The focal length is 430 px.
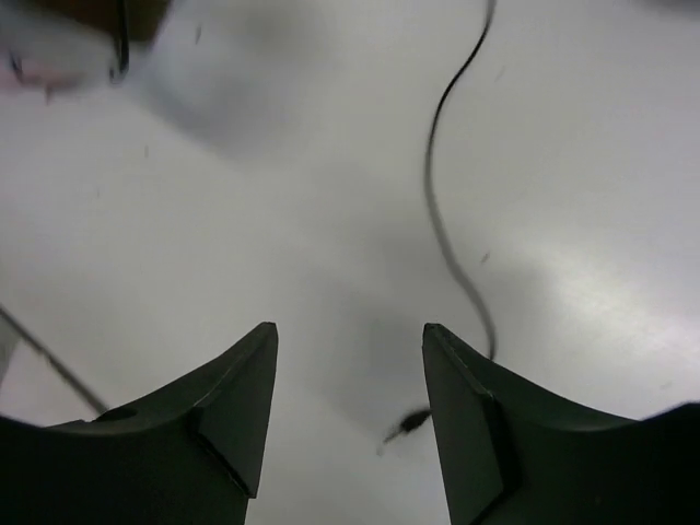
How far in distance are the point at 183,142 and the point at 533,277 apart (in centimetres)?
28.1

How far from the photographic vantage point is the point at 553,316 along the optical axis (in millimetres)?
244

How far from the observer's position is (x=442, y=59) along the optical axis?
0.895 ft

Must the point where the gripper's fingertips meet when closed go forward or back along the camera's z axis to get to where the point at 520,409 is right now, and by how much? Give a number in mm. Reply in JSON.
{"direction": "back", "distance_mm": 76}

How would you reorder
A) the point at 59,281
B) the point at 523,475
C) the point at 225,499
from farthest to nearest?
the point at 59,281 > the point at 225,499 > the point at 523,475

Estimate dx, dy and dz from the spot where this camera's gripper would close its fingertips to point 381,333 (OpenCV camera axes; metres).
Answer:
(0.018, 0.021, 0.130)

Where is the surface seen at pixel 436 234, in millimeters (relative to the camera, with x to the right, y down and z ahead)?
(49, -21, 269)

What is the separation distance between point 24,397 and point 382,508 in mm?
345

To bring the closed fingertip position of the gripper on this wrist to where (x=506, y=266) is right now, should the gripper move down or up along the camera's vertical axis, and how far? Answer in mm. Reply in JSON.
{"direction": "up", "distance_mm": 22}

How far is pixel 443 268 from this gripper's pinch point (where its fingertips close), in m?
0.132

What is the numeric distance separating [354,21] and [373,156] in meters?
0.098

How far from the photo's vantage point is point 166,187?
1.139 ft

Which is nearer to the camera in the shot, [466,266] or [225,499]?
[225,499]

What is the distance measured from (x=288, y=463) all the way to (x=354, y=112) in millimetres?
247

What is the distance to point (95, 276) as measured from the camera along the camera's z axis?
0.371 m

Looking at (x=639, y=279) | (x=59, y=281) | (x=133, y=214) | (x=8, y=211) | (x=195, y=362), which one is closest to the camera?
(x=639, y=279)

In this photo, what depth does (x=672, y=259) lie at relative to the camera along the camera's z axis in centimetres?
22.5

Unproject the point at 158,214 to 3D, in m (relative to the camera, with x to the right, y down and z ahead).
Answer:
(-0.163, -0.043, 0.349)

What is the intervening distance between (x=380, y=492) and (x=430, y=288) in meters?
0.135

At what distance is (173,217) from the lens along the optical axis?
343 millimetres

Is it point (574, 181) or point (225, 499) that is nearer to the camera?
point (225, 499)

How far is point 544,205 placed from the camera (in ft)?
0.814

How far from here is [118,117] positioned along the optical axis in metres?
0.370

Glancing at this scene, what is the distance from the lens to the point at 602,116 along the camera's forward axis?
24.0 cm

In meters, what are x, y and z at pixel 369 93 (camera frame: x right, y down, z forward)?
(0.007, -0.118, 0.289)

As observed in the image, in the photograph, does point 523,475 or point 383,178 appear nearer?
point 523,475

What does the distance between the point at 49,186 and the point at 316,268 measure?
289mm
